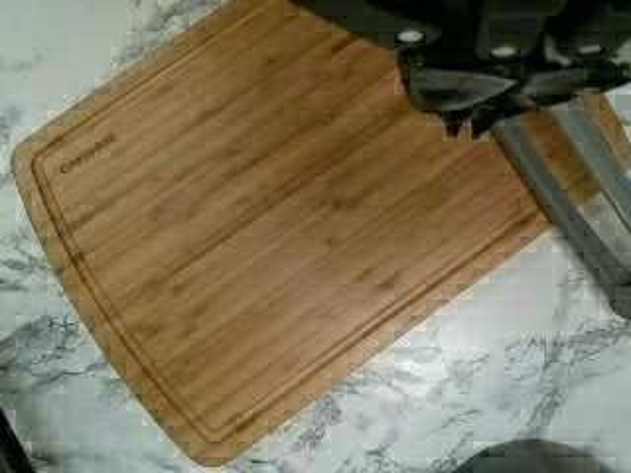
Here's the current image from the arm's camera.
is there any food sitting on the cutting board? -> No, no food on it.
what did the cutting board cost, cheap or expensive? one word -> Unknown
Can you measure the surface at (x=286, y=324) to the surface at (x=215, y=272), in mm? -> 67 millimeters.
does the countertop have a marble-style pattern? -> Yes, white with grey veining.
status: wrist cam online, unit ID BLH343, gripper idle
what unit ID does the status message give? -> The unit ID is BLH343.
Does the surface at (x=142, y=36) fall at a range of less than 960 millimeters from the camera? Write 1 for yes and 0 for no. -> 1
